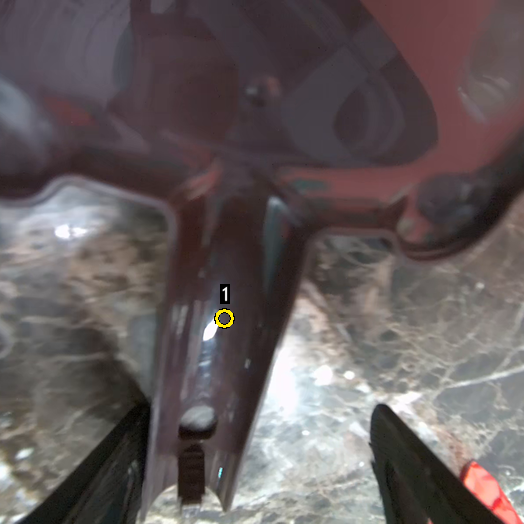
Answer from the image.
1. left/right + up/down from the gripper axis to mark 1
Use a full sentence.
Before approaching mark 1, the arm must first move 9 mm left and 34 mm up.
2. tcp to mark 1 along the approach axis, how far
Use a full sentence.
Looking down the gripper's axis, the fingertips are behind mark 1 by 7 mm.
